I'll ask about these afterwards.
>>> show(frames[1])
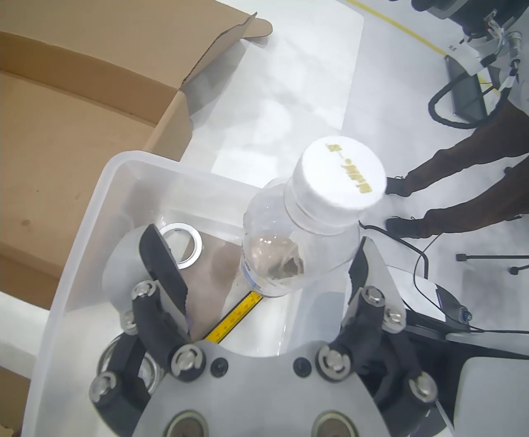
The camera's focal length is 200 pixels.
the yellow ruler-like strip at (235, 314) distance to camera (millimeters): 211
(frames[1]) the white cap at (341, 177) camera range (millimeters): 72
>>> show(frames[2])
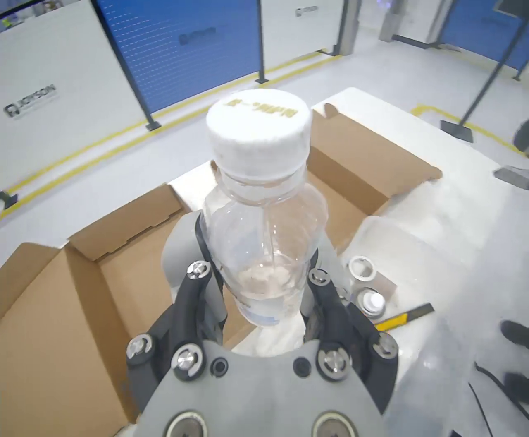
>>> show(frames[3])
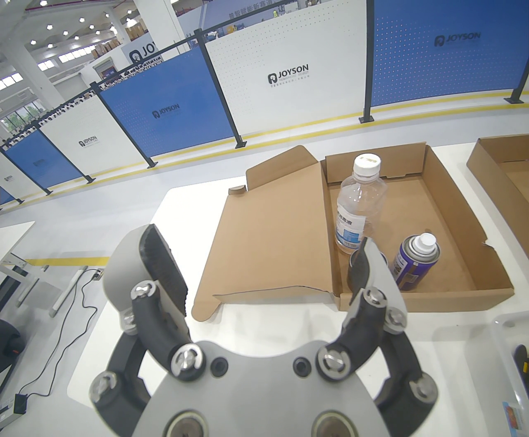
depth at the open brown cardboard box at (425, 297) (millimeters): 235
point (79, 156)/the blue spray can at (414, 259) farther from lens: point (79, 156)
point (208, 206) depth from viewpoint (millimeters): 572
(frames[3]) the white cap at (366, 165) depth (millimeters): 233
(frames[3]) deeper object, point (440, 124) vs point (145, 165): point (145, 165)
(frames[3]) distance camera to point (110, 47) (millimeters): 2757
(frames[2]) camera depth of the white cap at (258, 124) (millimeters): 64
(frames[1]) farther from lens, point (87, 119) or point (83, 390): point (87, 119)
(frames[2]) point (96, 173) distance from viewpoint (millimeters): 1690
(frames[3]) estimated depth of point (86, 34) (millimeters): 2897
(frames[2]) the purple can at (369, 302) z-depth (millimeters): 238
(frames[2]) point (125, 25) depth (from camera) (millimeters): 1408
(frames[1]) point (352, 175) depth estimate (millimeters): 73
